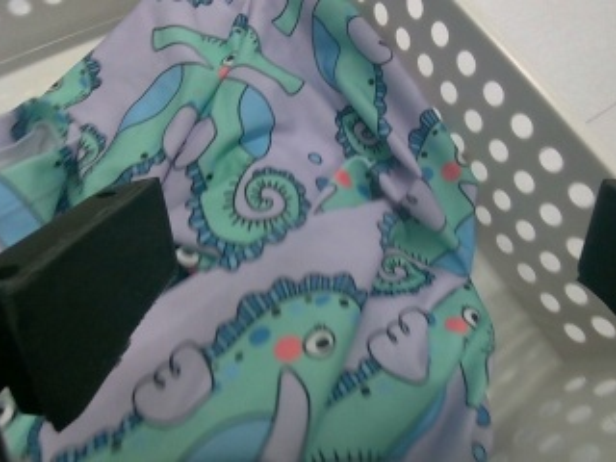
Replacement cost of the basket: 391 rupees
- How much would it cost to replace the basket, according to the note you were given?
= 391 rupees.
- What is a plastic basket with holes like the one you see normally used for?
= It is normally used for holding or carrying laundry and other household items.
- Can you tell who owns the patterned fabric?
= No, I can't tell from the photo.
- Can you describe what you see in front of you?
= A crumpled lavender fabric printed with green and blue seahorses lies in a pale plastic basket with rows of oval holes. My dark gripper jaws show at the left and right edges of the view. A light-coloured surface is visible outside the basket at the upper right.
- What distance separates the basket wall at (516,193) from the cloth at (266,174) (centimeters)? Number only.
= 9.4
